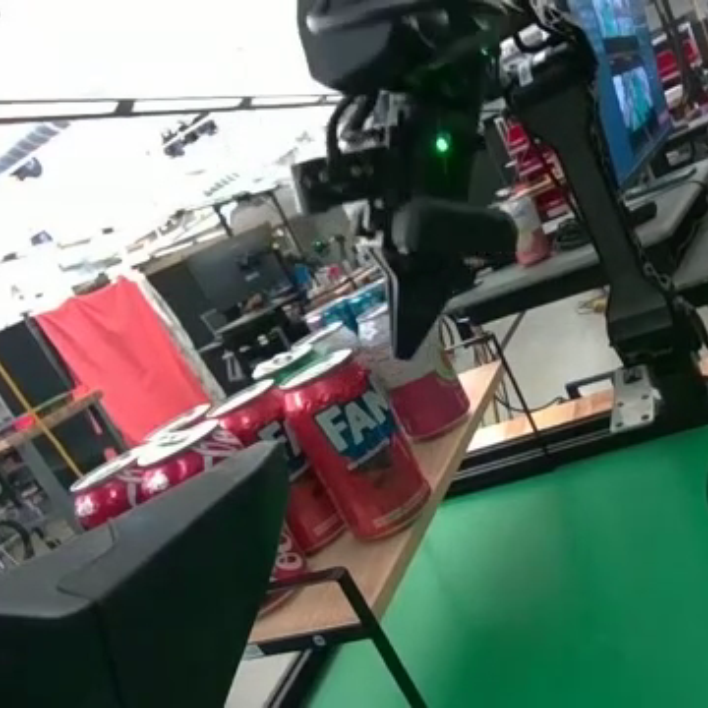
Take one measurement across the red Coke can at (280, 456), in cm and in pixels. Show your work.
Physical size ~ 12.3 cm
Edge pixels: (237, 394), (336, 536)
Apparent size = sqrt((336 - 237)**2 + (536 - 394)**2) = 173 px
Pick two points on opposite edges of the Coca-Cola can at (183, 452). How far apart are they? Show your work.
Physical size ~ 5.5 cm
Edge pixels: (140, 474), (225, 432)
Apparent size = sqrt((225 - 140)**2 + (474 - 432)**2) = 95 px
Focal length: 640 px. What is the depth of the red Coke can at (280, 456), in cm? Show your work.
Distance from the camera = focal length * physical size / apparent size = 640 * 12.3 / 173 = 45.5 cm
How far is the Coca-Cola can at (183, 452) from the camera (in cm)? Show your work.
Distance from the camera = focal length * physical size / apparent size = 640 * 5.5 / 95 = 37.1 cm
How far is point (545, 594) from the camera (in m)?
0.543
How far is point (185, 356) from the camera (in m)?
4.824
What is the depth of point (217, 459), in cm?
38.7
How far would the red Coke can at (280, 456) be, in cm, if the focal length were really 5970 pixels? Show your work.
Distance from the camera = focal length * physical size / apparent size = 5970 * 12.3 / 173 = 424.5 cm
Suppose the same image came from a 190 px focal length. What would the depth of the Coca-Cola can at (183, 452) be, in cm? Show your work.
Distance from the camera = focal length * physical size / apparent size = 190 * 5.5 / 95 = 11.0 cm
